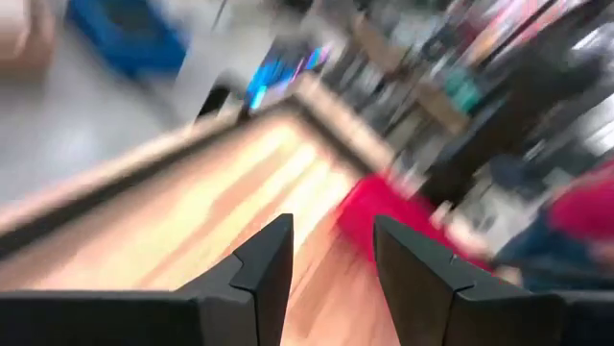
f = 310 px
Depth estimate for the spot at column 100, row 161, please. [metres] Roughly is fine. Leave out the unit. -> 1.3
Need depth of the spot at column 169, row 261 from the camera. [metres] Roughly is fine. Leave out the unit. -> 0.4
What is the depth value of the spot at column 33, row 115? [metres] Roughly is fine. Leave out the unit. -> 1.3
closer one? the spot at column 406, row 306 / the spot at column 86, row 141 -> spot at column 406, row 306
Guess how far the spot at column 72, row 174 is from the lens. [metres] Roughly is fine. Leave out the unit. -> 1.2
What's the camera depth reading for the spot at column 439, row 196? [metres] Roughly is fine. Leave out the unit. -> 0.6
Please give distance of the spot at column 406, row 306 from the spot at column 100, row 161. [metres] Roughly is fine. Leave out the unit. -> 1.5
What's the as-the-crow-flies distance from the spot at column 439, row 196 to the spot at column 169, row 261? [metres] Roughly is fine. Leave out the unit. -> 0.5
